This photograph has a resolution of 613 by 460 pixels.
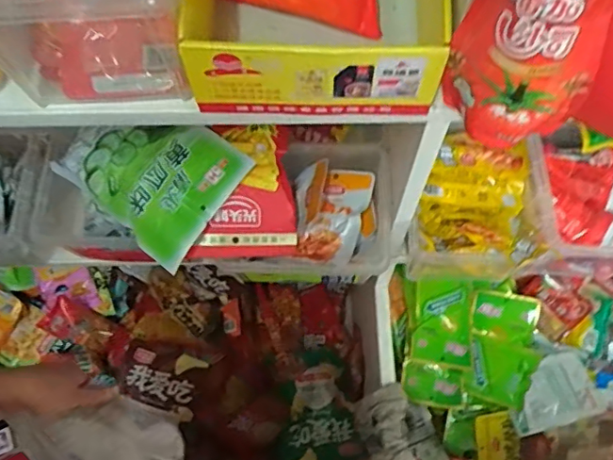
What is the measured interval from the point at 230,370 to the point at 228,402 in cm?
7.9

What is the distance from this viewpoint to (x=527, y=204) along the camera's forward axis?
0.673m

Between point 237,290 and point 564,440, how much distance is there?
74.9cm

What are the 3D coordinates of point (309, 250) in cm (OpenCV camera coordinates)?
(0.3, 2.4, 65.6)

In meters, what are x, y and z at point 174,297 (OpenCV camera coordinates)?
(-0.292, 0.149, 1.224)

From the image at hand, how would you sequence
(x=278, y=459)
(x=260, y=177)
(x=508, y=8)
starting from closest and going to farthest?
1. (x=508, y=8)
2. (x=260, y=177)
3. (x=278, y=459)

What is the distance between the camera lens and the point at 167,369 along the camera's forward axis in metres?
1.093

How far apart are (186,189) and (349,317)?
0.763m

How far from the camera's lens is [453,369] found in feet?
3.856

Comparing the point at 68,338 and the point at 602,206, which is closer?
the point at 602,206

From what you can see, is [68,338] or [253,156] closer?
[253,156]

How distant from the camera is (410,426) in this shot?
1.024 metres

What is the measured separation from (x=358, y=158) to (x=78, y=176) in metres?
0.331

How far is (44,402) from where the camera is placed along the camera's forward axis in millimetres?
584

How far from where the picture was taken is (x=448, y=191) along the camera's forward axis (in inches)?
27.25

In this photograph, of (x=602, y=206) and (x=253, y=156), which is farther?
(x=602, y=206)

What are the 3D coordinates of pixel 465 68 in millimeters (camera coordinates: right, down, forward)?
(104, -106, 362)

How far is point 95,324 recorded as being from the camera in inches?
47.51

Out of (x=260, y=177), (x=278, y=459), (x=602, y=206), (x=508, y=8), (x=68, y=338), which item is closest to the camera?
(x=508, y=8)

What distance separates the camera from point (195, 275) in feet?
3.824

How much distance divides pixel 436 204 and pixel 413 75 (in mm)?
326

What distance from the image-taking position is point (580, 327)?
1237 millimetres

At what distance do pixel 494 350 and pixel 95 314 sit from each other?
88.2 cm
